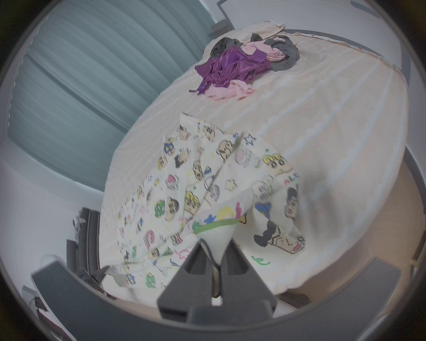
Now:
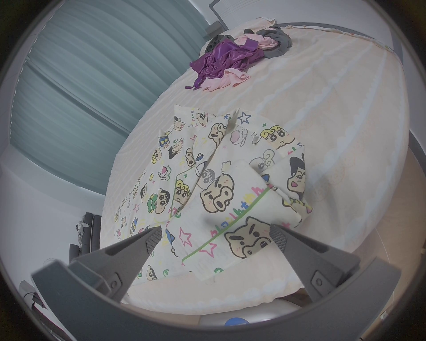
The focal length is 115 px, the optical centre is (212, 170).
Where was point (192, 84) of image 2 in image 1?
[195, 88]
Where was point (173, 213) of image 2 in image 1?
[185, 222]
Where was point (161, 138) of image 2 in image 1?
[165, 145]
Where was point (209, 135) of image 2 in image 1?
[217, 150]
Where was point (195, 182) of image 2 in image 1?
[203, 195]
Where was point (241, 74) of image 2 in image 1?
[247, 88]
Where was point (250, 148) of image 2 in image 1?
[252, 170]
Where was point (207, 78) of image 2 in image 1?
[212, 85]
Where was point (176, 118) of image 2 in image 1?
[181, 127]
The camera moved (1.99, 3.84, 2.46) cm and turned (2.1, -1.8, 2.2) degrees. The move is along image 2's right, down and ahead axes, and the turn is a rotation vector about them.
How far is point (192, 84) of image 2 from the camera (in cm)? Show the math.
In image 1: (195, 88)
Lens distortion: too large to triangulate
Depth by eye ≈ 49.8 cm
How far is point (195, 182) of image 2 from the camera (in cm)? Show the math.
In image 1: (203, 195)
Lens distortion: small
With the camera's turn undone = (203, 195) rotated by (-2.1, 1.8, -2.2) degrees = (208, 200)
Parallax in y = 200 - 182 = 18 px
Pixels from centre = 200 - 170 = 30 px
Depth = (focal length × move down - pixels from centre × move ahead) / parallax = (115 × 3.84 - 30 × 2.46) / 18 = (441.6 - 73.8) / 18 = 367.8 / 18 = 20.4 cm
